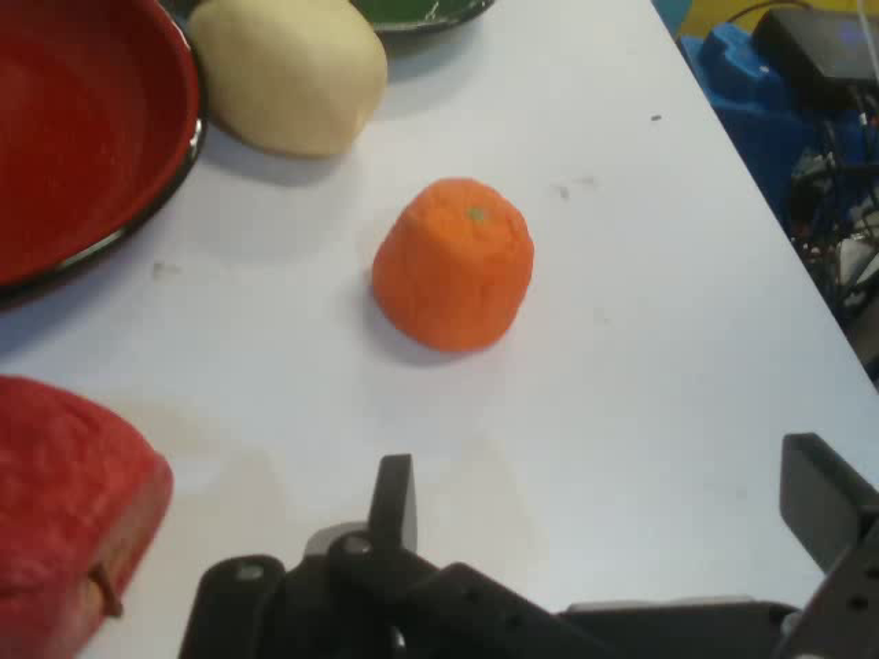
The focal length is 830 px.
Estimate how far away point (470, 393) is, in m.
0.331
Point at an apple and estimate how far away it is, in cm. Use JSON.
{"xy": [63, 516], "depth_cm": 20.2}
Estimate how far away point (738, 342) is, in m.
0.390
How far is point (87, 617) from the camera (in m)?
0.225
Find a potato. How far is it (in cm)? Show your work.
Pixel: (289, 72)
Endpoints: (203, 78), (386, 78)
Size in the image = 386 - 203 = 183 px
True size ≈ 7.9 cm
Distance from the camera = focal length * true size / size in the image = 830 * 7.9 / 183 = 35.8 cm
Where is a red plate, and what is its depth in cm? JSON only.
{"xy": [83, 136], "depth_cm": 35.5}
